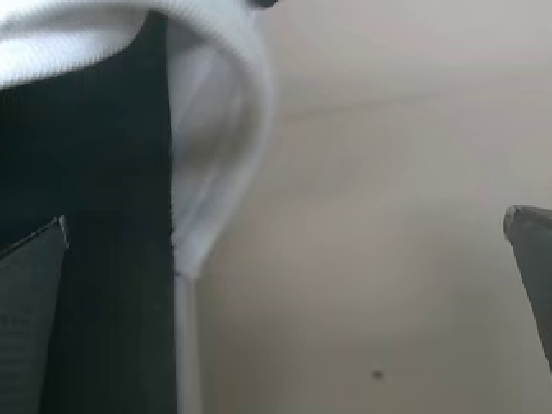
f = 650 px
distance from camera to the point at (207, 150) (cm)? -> Close to 11.6 centimeters.
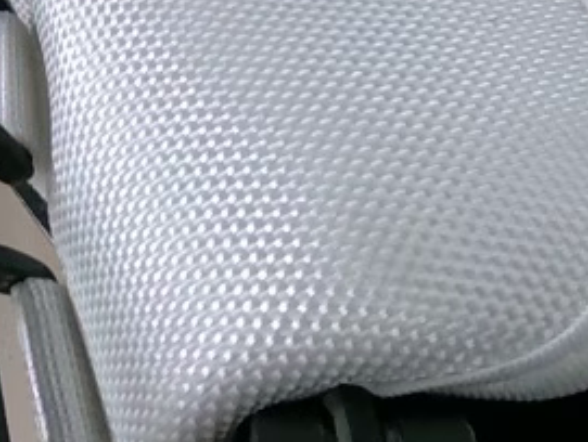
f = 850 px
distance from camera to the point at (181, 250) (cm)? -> Close to 8.0 centimeters.
